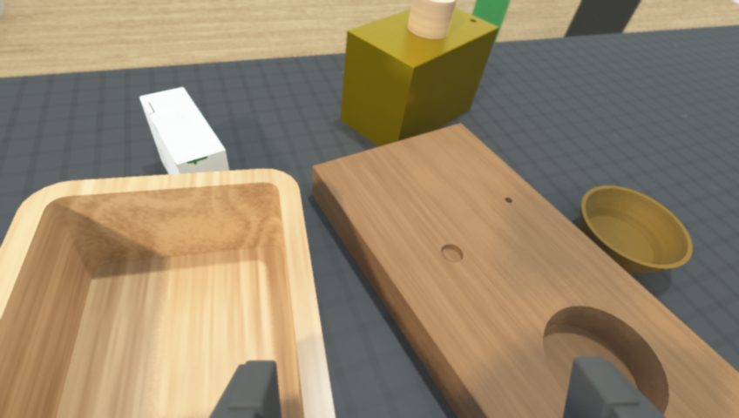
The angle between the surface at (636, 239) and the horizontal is 0 degrees.
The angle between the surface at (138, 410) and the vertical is 90 degrees.
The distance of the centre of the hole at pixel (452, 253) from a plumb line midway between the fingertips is 8.6cm.
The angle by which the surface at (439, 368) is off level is 90 degrees.
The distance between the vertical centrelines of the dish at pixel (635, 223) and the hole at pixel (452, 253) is 11.3cm.
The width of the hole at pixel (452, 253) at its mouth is 1.1cm.
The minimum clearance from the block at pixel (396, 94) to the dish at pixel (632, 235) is 10.8cm.
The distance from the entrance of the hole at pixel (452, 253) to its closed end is 0.3cm.
